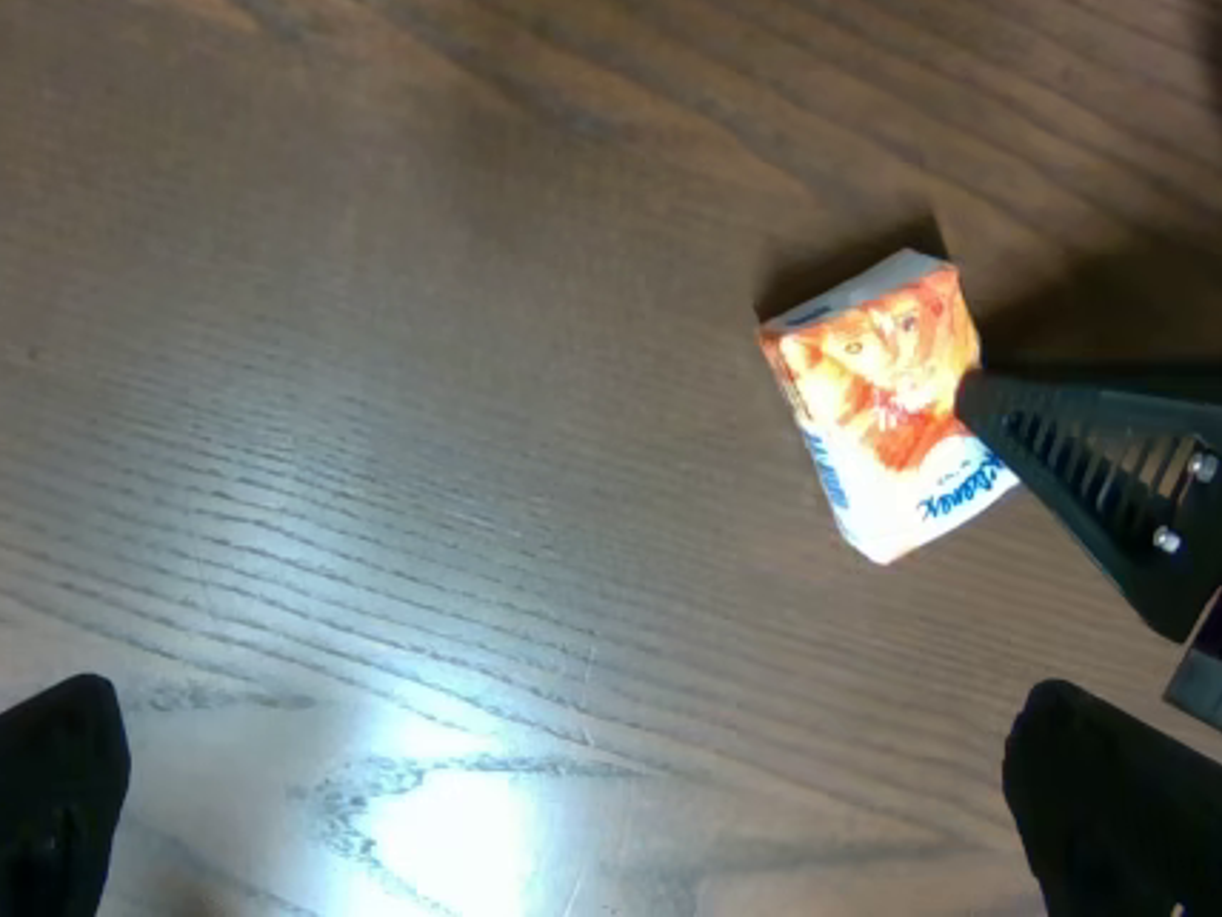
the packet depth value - 244 mm
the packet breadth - 44 mm
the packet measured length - 75 mm
